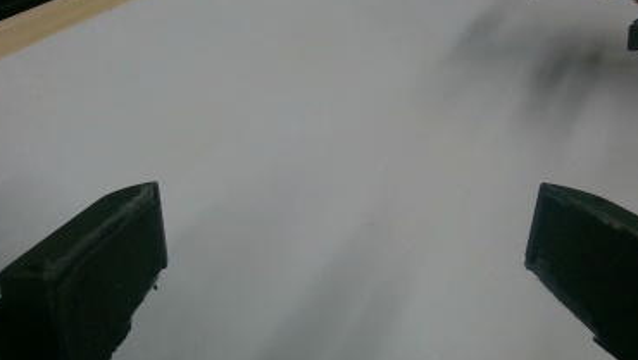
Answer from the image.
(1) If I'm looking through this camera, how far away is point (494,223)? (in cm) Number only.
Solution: 24.7
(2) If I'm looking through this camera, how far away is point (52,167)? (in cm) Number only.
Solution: 24.4
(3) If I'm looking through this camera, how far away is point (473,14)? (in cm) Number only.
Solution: 40.1
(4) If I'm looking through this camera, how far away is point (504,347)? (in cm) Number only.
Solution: 20.2
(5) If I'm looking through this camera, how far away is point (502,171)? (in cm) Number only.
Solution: 27.4
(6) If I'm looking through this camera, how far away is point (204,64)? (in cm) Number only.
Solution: 32.0
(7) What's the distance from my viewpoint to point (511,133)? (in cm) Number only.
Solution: 29.8
